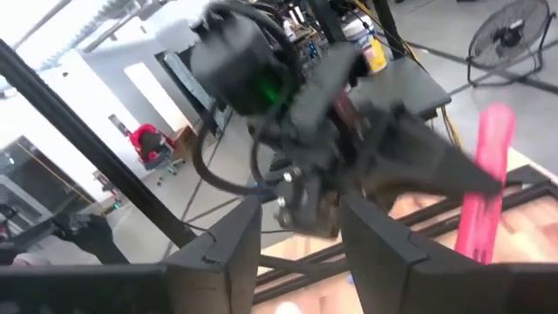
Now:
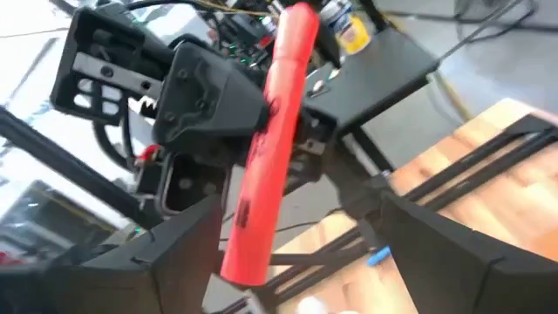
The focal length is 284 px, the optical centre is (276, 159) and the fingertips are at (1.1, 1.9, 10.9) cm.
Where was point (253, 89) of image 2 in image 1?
[321, 94]
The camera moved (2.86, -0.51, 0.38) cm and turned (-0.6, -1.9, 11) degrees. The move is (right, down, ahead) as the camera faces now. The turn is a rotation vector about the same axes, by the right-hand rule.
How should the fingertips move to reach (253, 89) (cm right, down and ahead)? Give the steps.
In image 1: (321, 94)
Lens distortion: small
Corrected for the turn = (321, 94) rotated by (0.6, 1.9, -11) degrees = (317, 82)
Parallax in x = 317 - 253 = 64 px
Pixels from centre = 317 - 276 = 41 px
Depth = (focal length · move right - pixels from centre · move ahead) / parallax = (284 · 2.86 - 41 · 0.38) / 64 = (812.24 - 15.58) / 64 = 796.66 / 64 = 12.4 cm
Right of the camera = (x - centre x) · depth / focal length = (253 - 276) · 12.4 / 284 = -1.0 cm
Down from the camera = (y - centre y) · depth / focal length = (89 - 159) · 12.4 / 284 = -3.1 cm
Offset = (right, down, depth) - fingertips = (-1.0, -3.1, 12.4) - (1.1, 1.9, 10.9) = (-2.1, -5.0, 1.5) cm
Is that point where the fingertips would close? no
